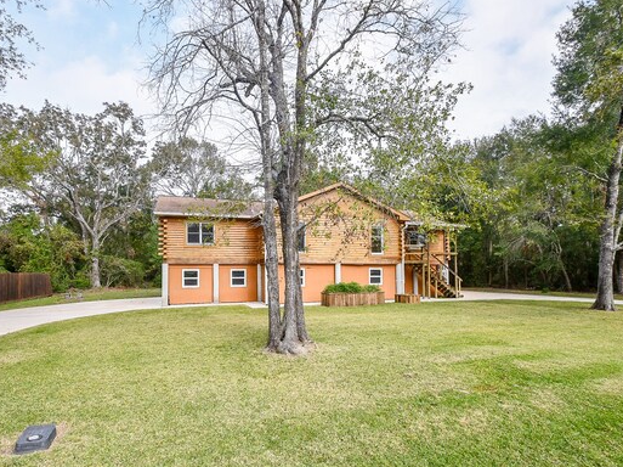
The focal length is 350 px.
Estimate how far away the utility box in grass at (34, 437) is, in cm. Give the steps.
Endpoints: (15, 442), (56, 434)
Physical size ~ 38.0 cm
Size in pixels = sqrt((56 - 15)**2 + (442 - 434)**2) = 42 px
Distance = focal length * physical size / size in pixels = 350 * 38.0 / 42 = 316.7 cm
